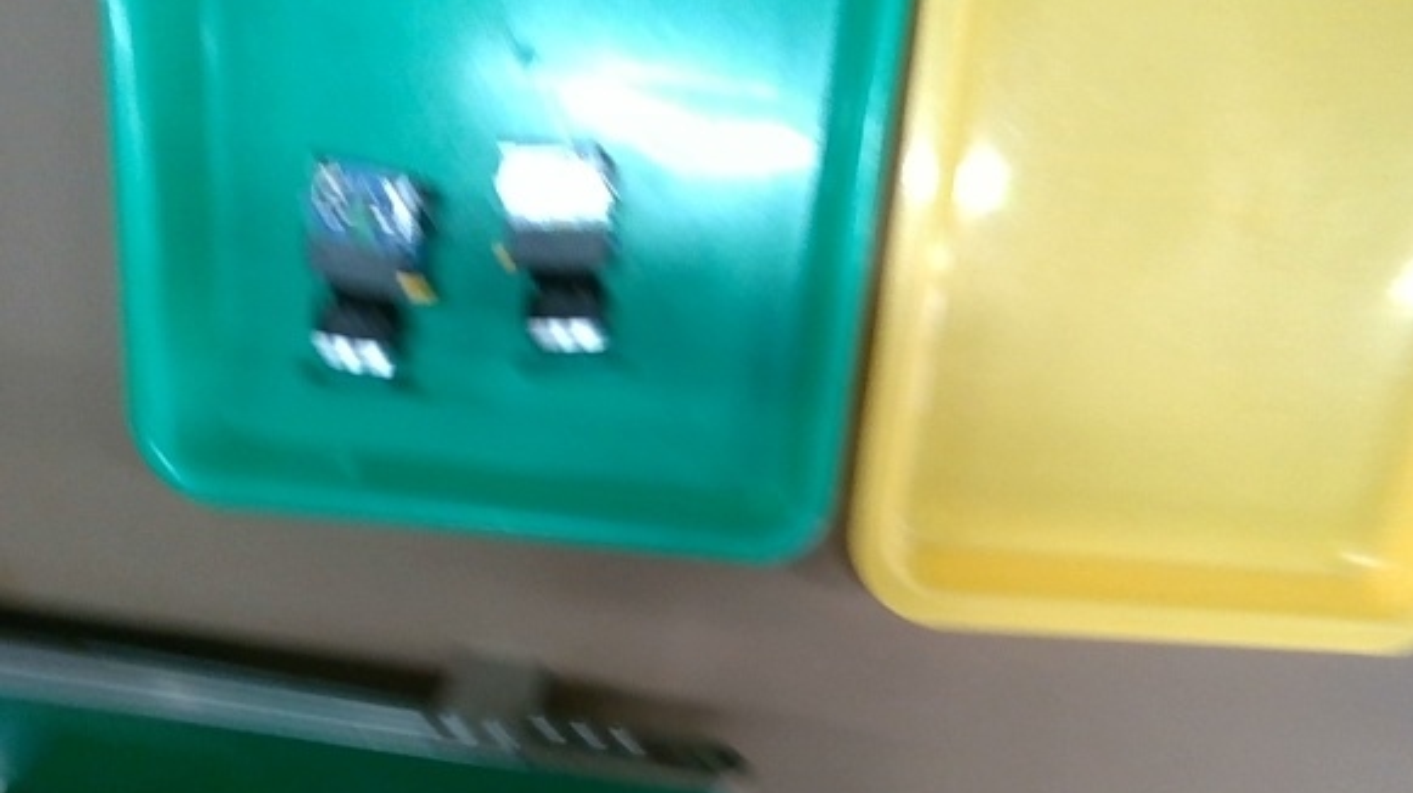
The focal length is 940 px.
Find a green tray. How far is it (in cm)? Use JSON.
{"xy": [725, 52], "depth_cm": 33.0}
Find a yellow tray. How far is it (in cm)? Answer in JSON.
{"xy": [1212, 358], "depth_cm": 37.6}
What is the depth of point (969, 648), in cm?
40.9
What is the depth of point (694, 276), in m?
0.353
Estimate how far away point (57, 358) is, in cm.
34.5
